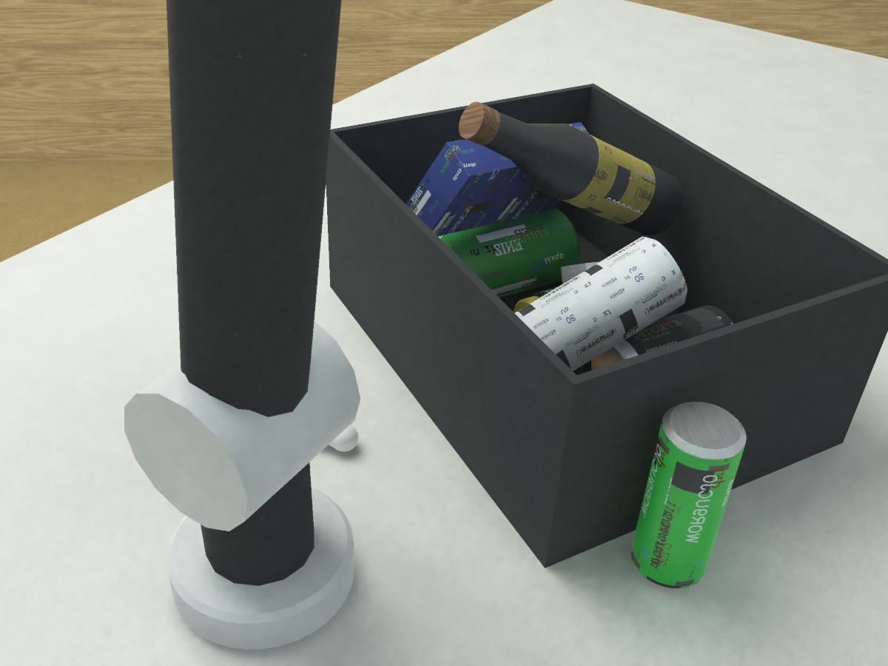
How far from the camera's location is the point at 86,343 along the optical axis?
2.778 feet

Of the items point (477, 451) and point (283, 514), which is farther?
point (477, 451)

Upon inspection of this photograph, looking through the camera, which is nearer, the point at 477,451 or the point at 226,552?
the point at 226,552

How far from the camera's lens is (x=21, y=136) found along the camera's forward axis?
10.157ft

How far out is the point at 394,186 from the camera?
0.90 m

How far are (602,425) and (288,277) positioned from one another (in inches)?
9.65

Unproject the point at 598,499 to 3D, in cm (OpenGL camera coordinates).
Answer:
(10.8, -11.6, -64.2)

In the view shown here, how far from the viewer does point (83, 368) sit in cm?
81.8

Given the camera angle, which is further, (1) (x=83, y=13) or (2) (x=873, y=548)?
(1) (x=83, y=13)

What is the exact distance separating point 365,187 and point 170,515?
0.31 m

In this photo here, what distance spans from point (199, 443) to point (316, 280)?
0.363ft

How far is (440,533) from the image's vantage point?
681mm

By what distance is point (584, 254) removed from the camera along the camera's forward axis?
1.00 metres

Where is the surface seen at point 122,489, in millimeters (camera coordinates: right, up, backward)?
(-245, -119, -703)

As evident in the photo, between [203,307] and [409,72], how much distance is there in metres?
1.04

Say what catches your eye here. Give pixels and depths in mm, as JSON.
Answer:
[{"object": "jar", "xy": [607, 302], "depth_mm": 723}, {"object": "can", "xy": [687, 493], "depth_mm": 589}]

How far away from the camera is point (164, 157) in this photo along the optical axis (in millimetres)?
3191

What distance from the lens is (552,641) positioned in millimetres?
609
